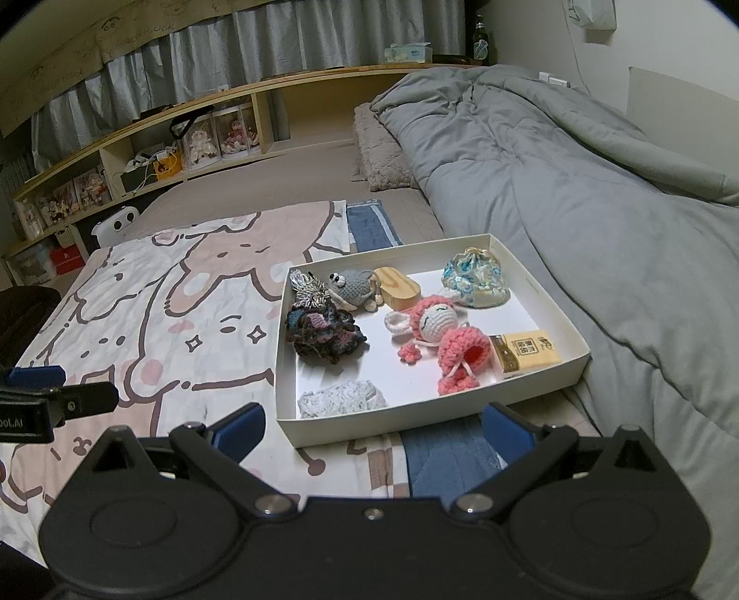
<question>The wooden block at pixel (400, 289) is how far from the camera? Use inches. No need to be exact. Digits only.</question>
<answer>18</answer>
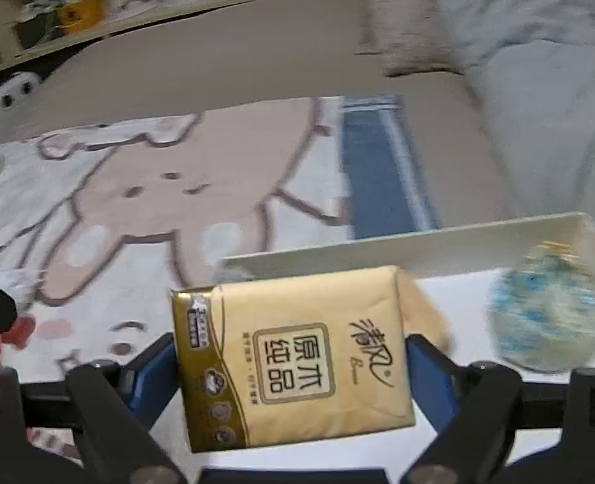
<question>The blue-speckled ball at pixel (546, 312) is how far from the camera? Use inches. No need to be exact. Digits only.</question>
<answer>12</answer>
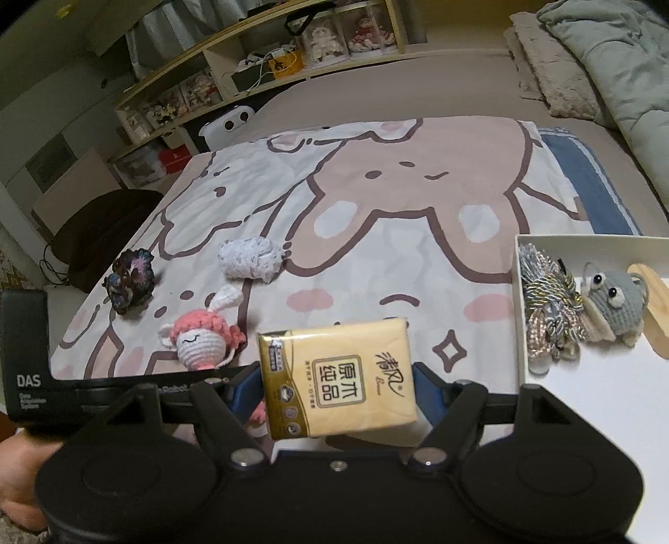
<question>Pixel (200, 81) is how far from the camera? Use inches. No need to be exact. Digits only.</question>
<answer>41</answer>
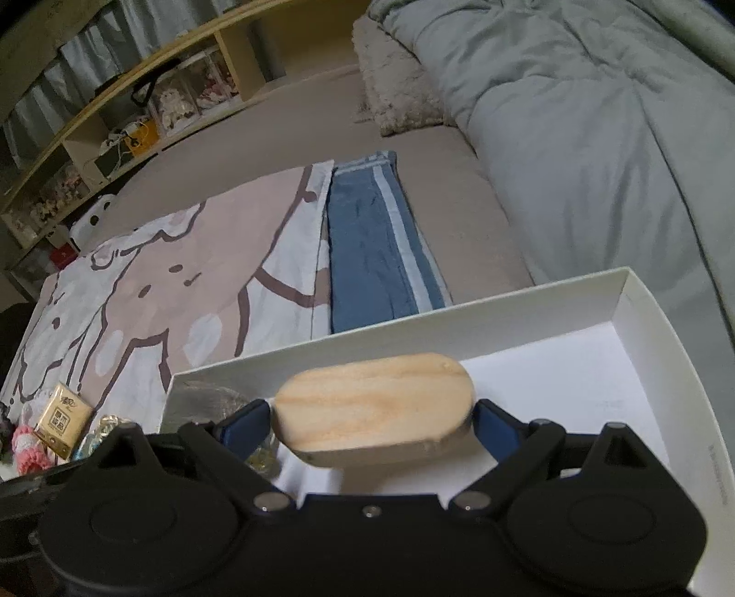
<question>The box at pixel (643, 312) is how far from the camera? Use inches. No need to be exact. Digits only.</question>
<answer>6</answer>
